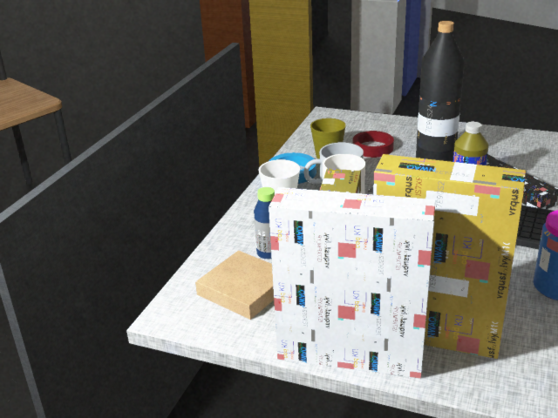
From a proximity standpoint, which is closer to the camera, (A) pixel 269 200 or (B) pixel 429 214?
(B) pixel 429 214

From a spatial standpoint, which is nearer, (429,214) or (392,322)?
(429,214)

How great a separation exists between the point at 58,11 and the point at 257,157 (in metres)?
3.067

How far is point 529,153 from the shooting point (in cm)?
160.5

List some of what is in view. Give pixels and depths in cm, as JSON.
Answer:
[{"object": "bottle", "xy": [440, 97], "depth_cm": 147.9}]

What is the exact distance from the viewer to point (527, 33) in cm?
445.4

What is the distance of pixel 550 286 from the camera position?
44.82 inches

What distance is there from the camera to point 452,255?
976 millimetres

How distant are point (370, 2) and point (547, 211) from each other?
2075 millimetres

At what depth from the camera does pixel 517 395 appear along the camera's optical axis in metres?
0.976

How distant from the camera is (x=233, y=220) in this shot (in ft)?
4.615

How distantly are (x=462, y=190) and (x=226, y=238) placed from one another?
0.555 metres

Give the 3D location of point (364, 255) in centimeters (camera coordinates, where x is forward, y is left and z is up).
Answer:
(92.6, -11.2, -6.1)

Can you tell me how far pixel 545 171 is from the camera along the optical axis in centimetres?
152.8

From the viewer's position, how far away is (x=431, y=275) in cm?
100.4

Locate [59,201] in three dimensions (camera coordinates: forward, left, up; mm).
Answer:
(1269, 394, 13)

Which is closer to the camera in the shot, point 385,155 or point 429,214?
point 429,214

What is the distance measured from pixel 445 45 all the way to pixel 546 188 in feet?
1.150
